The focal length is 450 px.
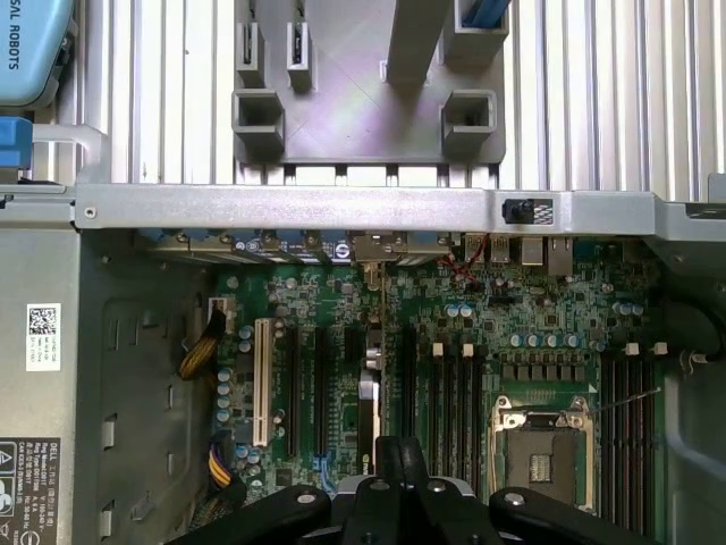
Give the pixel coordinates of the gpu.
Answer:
(371, 414)

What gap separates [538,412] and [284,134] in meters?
0.276

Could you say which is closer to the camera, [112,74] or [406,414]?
[406,414]

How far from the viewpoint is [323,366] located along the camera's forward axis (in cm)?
31.8

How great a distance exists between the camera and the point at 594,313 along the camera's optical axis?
1.058 ft

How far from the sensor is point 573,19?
0.358 metres

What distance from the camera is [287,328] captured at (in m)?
0.314

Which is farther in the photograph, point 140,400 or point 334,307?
point 334,307

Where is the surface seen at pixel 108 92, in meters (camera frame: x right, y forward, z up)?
(-0.199, 0.346, 0.145)

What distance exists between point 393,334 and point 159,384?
15.5 centimetres

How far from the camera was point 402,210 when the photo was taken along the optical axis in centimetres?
16.9

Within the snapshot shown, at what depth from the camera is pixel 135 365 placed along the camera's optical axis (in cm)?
21.8

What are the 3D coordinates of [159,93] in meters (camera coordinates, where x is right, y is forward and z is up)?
(-0.159, 0.347, 0.144)

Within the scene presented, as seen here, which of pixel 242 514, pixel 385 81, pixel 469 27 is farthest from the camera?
pixel 385 81

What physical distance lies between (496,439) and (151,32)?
0.407 meters

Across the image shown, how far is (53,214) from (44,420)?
79 millimetres

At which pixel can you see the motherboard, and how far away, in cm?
[533,319], 32.1 cm

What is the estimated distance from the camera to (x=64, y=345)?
17.0 centimetres

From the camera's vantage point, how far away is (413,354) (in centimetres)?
31.2
